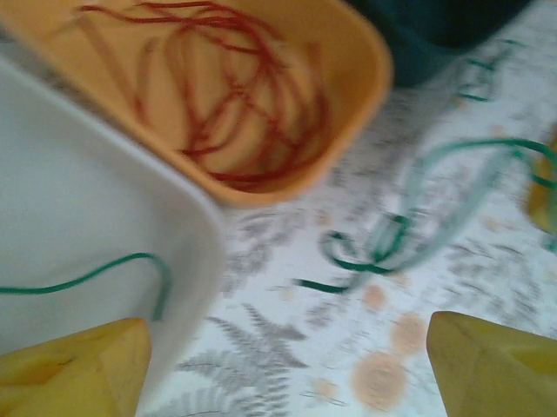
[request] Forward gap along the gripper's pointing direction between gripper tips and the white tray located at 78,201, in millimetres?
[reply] 142 mm
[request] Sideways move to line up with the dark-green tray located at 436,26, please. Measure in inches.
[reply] 5.9 in right
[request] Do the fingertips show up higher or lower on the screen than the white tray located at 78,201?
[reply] Lower
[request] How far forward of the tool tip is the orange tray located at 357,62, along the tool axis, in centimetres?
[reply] 20.5 cm
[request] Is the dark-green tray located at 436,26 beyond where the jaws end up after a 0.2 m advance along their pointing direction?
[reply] Yes
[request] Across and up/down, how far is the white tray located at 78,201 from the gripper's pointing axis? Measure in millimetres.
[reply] 143 mm left, then 25 mm down
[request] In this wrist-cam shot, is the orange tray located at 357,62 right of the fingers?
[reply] Yes
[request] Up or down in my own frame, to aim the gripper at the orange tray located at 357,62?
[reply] Up
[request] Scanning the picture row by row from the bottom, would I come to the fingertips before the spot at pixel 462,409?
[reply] No
